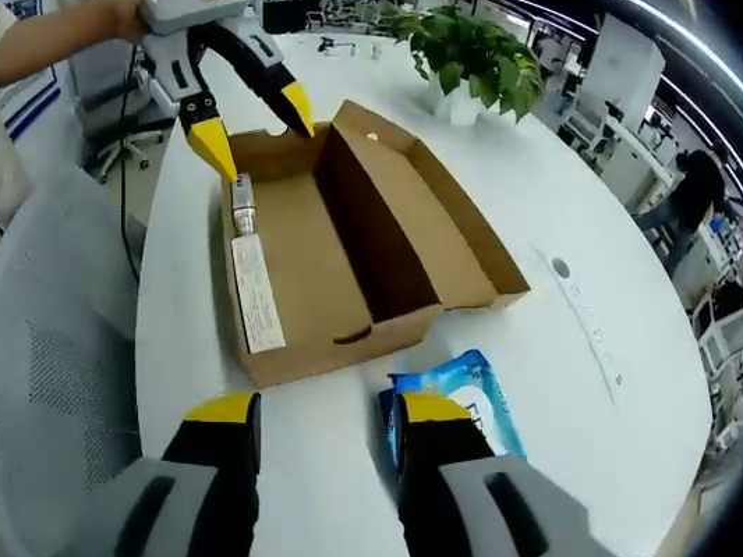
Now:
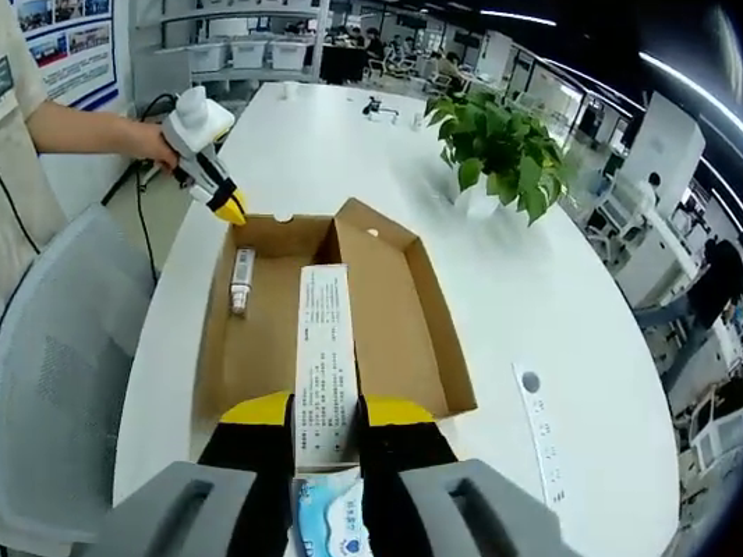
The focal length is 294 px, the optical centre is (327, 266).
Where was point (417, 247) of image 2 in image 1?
[420, 147]
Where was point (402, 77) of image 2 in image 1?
[342, 24]
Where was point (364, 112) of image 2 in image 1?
[320, 49]
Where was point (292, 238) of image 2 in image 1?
[287, 155]
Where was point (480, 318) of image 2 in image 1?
[496, 211]
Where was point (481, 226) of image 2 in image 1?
[468, 131]
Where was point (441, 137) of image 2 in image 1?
[413, 48]
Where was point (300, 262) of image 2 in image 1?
[301, 179]
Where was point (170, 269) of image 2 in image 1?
[156, 221]
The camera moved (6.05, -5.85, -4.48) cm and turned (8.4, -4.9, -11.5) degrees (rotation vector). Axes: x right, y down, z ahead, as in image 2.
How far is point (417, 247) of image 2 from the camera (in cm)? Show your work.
In image 1: (420, 147)
Lens distortion: too large to triangulate
Estimated depth ≈ 47.9 cm
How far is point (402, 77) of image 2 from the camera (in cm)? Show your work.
In image 1: (342, 24)
Lens distortion: too large to triangulate
Estimated depth ≈ 498.9 cm
